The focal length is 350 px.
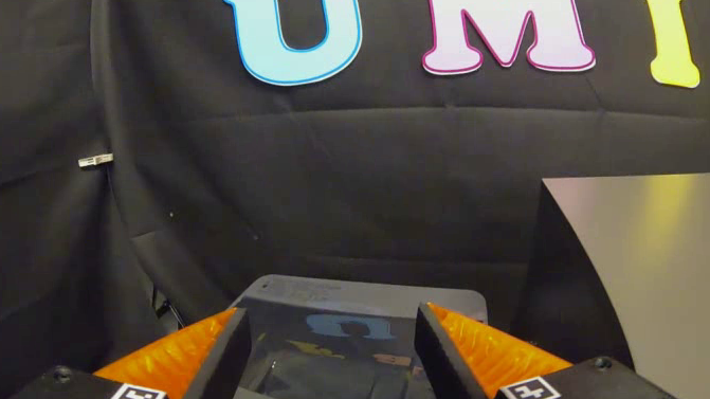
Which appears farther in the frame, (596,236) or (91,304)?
(91,304)

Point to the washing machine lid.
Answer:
[334,343]

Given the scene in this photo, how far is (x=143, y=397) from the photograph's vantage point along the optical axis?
0.065m

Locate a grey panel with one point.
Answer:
(689,269)

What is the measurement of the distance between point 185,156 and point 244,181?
214 millimetres

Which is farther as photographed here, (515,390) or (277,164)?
(277,164)

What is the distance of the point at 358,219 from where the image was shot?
746 mm

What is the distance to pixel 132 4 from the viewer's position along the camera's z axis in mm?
714

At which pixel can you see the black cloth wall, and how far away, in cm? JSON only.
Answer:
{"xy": [387, 174], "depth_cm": 68.0}

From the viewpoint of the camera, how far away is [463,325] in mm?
131

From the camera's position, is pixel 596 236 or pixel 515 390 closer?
pixel 515 390

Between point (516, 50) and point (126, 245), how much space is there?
1.313 meters

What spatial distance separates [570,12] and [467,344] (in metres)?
0.667

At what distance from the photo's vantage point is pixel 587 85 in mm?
499

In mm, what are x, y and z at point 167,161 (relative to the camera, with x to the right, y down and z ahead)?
(-530, -118, 879)

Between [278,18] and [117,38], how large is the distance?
61.8 centimetres

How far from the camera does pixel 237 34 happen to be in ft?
2.166

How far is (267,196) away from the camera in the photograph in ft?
2.616

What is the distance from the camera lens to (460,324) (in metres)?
0.132

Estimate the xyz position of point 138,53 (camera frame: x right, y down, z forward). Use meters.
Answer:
(-0.629, -0.480, 0.780)
